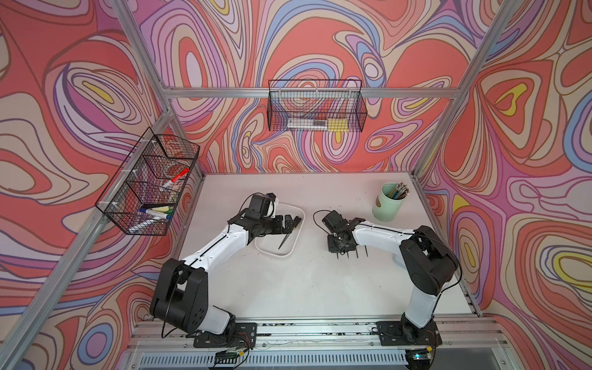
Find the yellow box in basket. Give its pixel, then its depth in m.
(333, 122), 0.926 m
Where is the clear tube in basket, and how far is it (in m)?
(317, 124), 0.834 m
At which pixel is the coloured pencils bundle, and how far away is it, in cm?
(400, 191), 91.6 cm
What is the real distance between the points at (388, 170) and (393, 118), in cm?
32.6
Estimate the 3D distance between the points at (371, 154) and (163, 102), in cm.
97.5
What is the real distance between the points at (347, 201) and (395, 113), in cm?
45.6
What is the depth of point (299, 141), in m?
1.12
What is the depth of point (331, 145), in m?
1.14
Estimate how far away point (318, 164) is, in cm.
123.7
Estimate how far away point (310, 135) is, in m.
1.10
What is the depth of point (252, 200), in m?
0.69
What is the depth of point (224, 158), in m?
1.20
